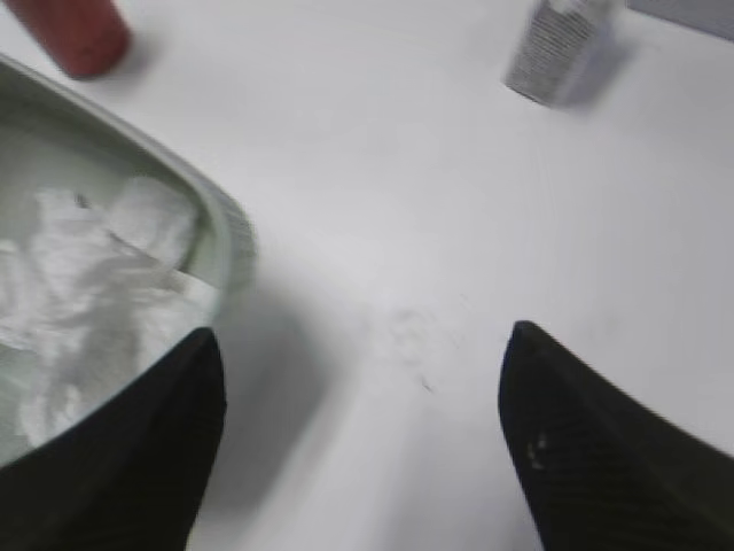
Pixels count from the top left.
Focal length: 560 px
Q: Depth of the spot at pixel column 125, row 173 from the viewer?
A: 34 centimeters
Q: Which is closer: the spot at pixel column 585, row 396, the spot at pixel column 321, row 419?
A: the spot at pixel column 585, row 396
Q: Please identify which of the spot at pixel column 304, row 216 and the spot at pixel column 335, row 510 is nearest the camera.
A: the spot at pixel column 335, row 510
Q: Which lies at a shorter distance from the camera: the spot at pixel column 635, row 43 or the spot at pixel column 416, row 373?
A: the spot at pixel column 416, row 373
